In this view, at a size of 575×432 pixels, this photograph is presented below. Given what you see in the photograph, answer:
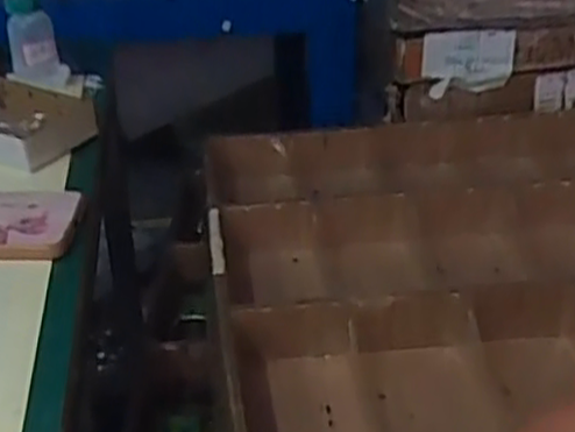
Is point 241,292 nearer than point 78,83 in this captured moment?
Yes

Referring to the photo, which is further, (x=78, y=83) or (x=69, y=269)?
(x=78, y=83)

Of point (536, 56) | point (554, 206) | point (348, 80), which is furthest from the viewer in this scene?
point (348, 80)

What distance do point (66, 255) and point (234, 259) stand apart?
0.171 meters

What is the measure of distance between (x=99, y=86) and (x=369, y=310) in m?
0.350

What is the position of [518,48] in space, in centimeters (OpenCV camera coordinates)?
(22.0, -15.9, 85.5)

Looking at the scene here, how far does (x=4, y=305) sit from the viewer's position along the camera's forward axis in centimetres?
50.0

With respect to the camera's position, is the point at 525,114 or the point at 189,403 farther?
the point at 525,114

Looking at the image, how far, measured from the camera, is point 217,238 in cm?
64.4

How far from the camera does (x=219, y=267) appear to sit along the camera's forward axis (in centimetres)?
61.0

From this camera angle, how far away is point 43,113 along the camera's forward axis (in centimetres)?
67.4

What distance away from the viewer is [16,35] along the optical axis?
75.3 cm

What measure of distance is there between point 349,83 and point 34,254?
612 millimetres

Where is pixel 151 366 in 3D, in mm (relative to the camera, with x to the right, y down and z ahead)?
(-96, 106, 605)

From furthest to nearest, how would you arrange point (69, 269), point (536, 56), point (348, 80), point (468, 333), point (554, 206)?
point (348, 80) > point (536, 56) > point (554, 206) > point (468, 333) > point (69, 269)

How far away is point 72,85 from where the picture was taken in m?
0.782

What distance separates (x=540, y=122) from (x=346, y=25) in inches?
8.49

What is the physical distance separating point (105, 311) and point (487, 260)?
567 millimetres

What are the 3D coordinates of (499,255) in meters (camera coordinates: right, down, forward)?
(0.181, 0.034, 0.747)

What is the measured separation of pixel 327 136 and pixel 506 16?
19.1 centimetres

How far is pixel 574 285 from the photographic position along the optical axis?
0.603 m

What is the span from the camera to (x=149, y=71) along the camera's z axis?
121.1 cm

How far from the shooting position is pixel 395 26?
818mm
